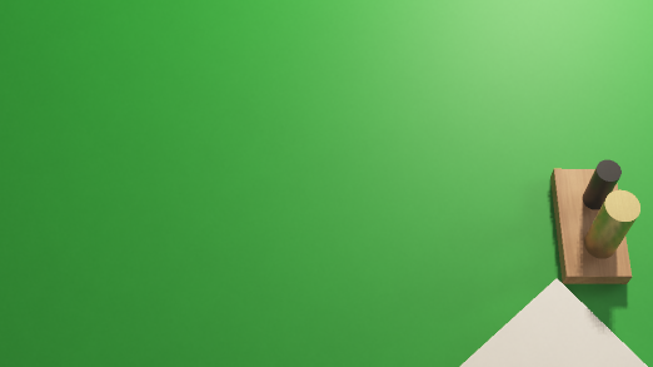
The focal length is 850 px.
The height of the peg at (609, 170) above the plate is 0.051 m.
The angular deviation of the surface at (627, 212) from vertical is 90°.
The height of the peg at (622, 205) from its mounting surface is 0.070 m.
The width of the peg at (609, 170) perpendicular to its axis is 0.020 m.
